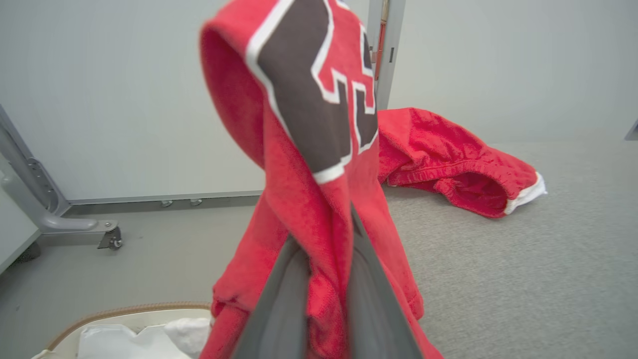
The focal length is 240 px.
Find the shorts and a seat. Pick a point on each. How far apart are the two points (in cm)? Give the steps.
Shorts: at (448, 160), depth: about 30.8 cm
Seat: at (524, 273), depth: about 22.5 cm
Difference across the image: about 11.8 cm
Depth difference = 30.8 - 22.5 = 8.3 cm
Distance = sqrt(difference across the image^2 + depth difference^2) = sqrt(11.8^2 + 8.3^2) = 14.4 cm
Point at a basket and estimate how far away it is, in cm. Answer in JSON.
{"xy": [124, 312], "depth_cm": 39.8}
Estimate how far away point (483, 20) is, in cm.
58.6
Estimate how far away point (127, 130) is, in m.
0.65
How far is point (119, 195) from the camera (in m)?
0.76
